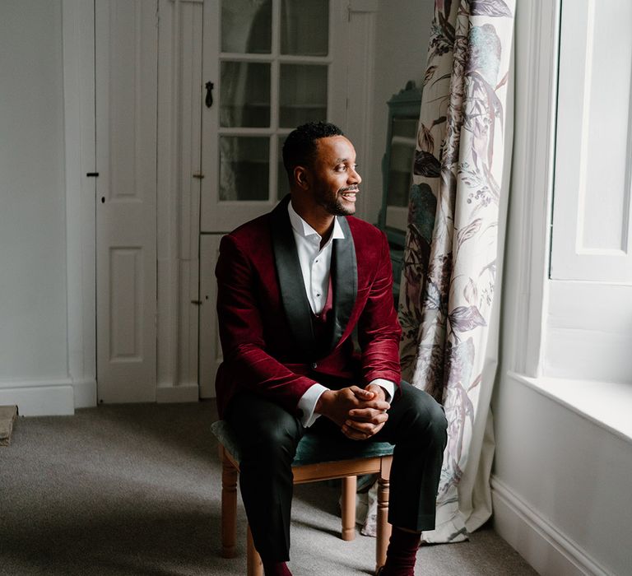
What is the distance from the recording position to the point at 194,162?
3.92m

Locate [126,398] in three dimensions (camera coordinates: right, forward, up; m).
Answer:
(-0.88, 3.97, -0.51)

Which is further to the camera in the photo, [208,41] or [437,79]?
[208,41]

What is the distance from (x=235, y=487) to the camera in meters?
2.42

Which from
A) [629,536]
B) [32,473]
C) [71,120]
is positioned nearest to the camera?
[629,536]

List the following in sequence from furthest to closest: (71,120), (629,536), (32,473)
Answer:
(71,120), (32,473), (629,536)

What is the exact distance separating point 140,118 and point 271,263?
185cm

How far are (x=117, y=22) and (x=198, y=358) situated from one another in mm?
1554

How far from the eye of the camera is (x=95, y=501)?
2.84 meters

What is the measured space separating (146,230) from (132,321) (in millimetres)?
424

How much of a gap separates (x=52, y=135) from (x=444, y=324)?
6.56 ft

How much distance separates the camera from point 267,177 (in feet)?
13.3

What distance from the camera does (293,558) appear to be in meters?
2.47

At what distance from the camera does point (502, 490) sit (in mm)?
2670

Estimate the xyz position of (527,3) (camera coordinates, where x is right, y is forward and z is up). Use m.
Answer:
(0.61, 2.47, 0.82)

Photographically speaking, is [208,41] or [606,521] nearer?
[606,521]

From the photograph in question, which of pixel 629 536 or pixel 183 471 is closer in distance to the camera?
pixel 629 536

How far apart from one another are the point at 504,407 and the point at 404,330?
1.30ft

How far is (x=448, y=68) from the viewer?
8.51ft

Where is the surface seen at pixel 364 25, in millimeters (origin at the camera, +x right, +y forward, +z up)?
(230, 4016, 1231)

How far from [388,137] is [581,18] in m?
1.55

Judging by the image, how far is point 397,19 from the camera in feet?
12.4

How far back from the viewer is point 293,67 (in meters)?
4.01
